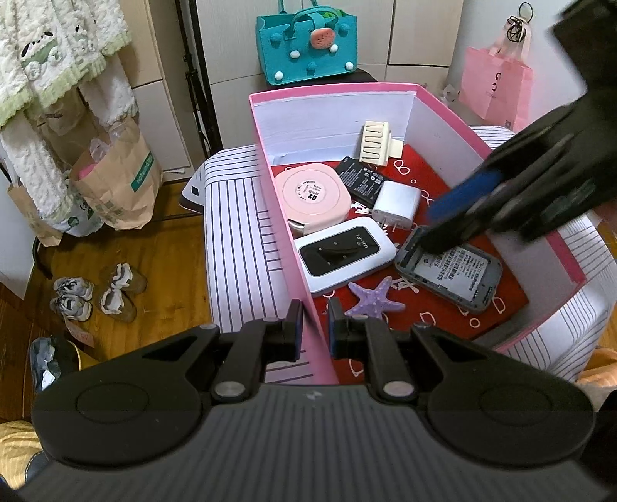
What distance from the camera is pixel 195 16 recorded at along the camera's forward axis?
0.62 metres

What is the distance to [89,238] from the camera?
1116 mm

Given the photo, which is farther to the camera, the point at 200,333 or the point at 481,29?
the point at 481,29

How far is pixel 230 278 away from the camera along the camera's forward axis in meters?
0.27

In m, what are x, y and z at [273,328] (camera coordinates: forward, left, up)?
(0.100, 0.014, -0.032)

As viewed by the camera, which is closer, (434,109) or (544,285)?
(544,285)

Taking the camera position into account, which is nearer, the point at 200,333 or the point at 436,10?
the point at 200,333

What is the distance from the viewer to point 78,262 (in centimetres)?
103.1

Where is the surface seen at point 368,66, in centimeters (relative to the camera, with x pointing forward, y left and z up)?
(99.0, -22.7, 69.1)

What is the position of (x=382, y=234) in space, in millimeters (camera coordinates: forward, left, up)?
(272, -68, 5)

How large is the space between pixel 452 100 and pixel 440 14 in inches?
16.08

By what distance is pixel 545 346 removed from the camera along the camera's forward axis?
21.4cm

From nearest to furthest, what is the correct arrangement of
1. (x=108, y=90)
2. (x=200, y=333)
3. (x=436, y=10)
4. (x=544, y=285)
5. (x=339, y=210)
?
(x=200, y=333), (x=544, y=285), (x=339, y=210), (x=108, y=90), (x=436, y=10)

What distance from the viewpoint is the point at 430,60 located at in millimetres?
1015

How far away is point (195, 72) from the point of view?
3.139ft

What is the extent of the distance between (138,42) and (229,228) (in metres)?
0.98

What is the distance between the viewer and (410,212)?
0.28 meters

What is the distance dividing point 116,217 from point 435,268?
3.377 ft

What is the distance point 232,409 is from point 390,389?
0.04 m

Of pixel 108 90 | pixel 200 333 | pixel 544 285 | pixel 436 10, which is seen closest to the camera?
pixel 200 333

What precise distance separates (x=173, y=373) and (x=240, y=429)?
0.03m

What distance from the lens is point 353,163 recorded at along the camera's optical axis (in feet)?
1.10

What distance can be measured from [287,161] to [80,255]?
131.9cm
